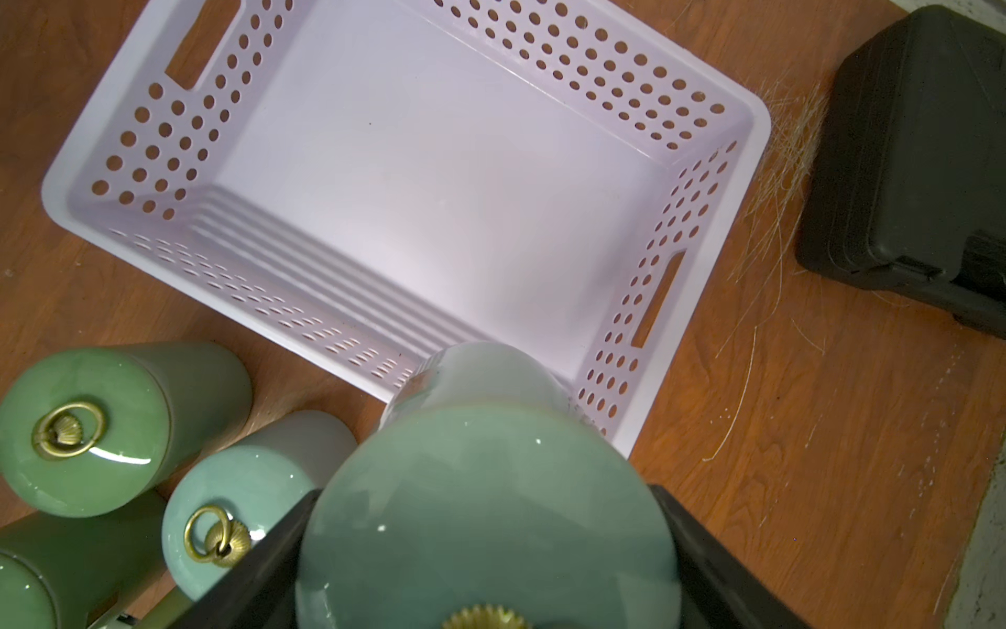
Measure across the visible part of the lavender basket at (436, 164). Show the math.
Real size: about 34.2 cm
Opposite edges: (128, 37), (701, 292)
Apparent size = sqrt((701 - 128)^2 + (292 - 37)^2) = 627 px
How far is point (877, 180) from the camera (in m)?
0.252
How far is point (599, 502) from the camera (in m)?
0.065
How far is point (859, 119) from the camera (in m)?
0.276
